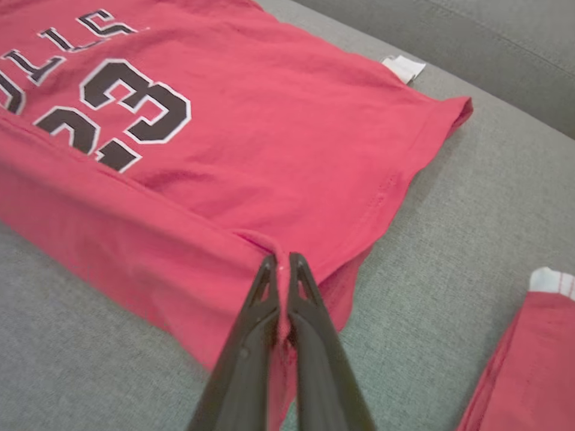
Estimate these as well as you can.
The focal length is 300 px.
<question>How far does the spot at pixel [187, 363] sit from the spot at pixel [492, 338] in inches?</question>
<answer>6.6 inches</answer>
<question>How far does the spot at pixel [116, 101] sit from the spot at pixel [560, 76] in inches?</question>
<answer>18.3 inches</answer>
<question>How far does the spot at pixel [441, 48] sit from the spot at pixel [306, 173] in inches?</question>
<answer>12.5 inches</answer>
<question>Give the depth of the spot at pixel [560, 76] relative to the camera. (Unit: inches)</question>
<answer>13.7 inches</answer>
<question>Estimate depth: the spot at pixel [306, 173]. (Unit: inches)</question>
<answer>7.3 inches</answer>
<question>does the spot at pixel [496, 370] sit closer to the lens than the spot at pixel [441, 48] does
Return a boolean.</question>
<answer>true</answer>
